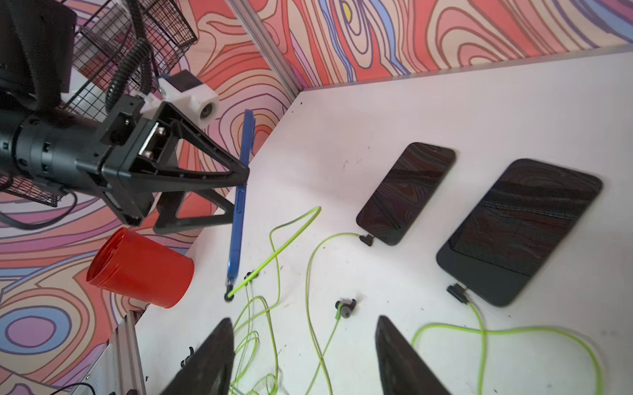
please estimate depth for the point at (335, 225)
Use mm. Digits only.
379
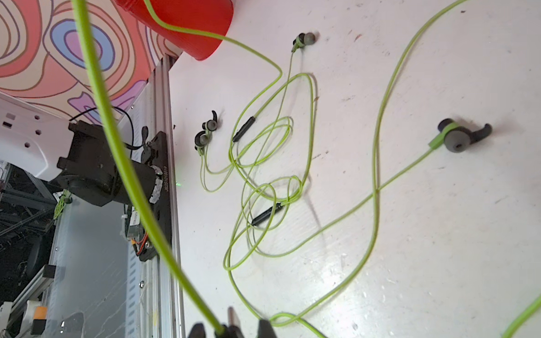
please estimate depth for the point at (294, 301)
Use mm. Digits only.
258
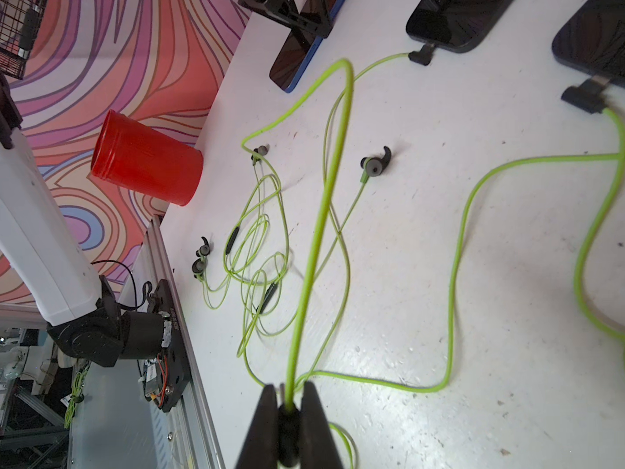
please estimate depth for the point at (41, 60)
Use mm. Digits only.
451
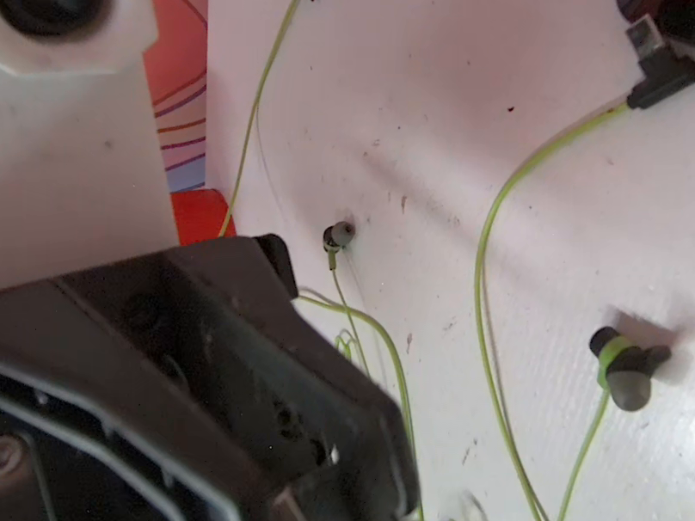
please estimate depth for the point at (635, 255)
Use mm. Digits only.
168
